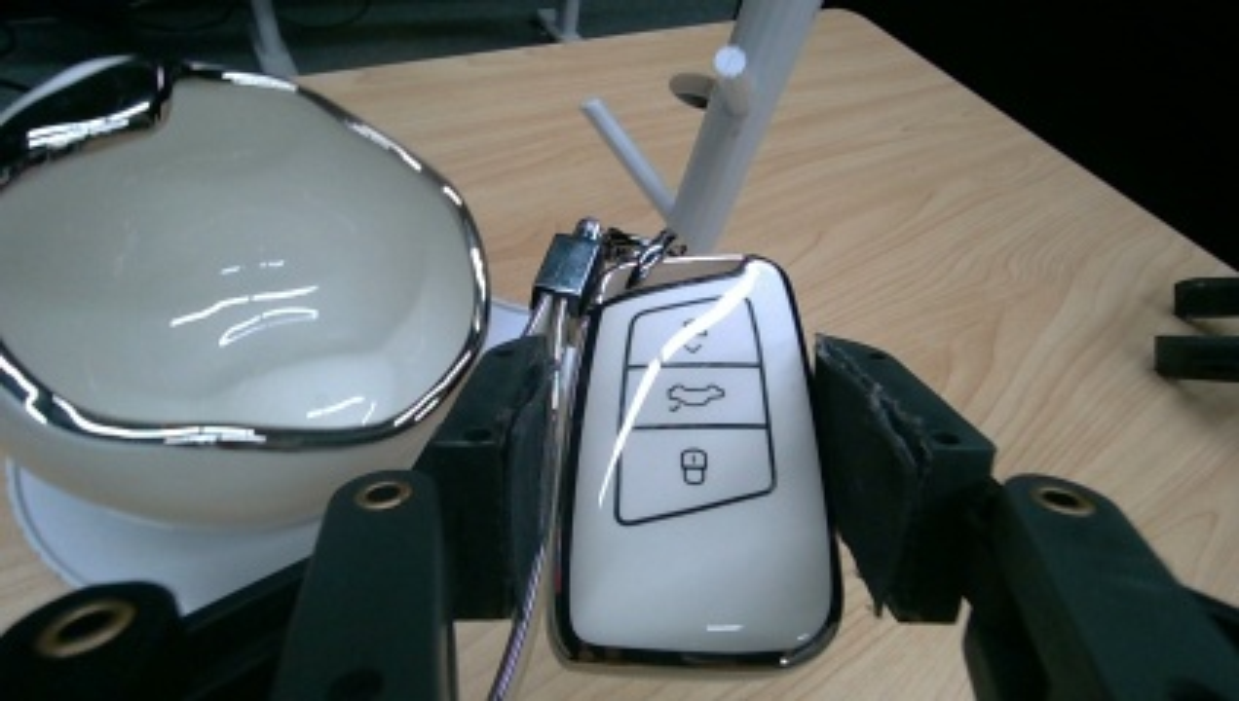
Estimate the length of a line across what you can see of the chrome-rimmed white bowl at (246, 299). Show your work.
Real size ≈ 12.8 cm
Edge pixels: (244, 74), (244, 524)
Size in the image = 524 - 74 = 450 px
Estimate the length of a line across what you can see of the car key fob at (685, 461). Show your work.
Real size ≈ 3.6 cm
Edge pixels: (568, 461), (819, 461)
Size in the image = 819 - 568 = 251 px
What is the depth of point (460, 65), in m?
0.418
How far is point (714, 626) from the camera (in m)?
0.079
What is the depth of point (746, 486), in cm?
8.9
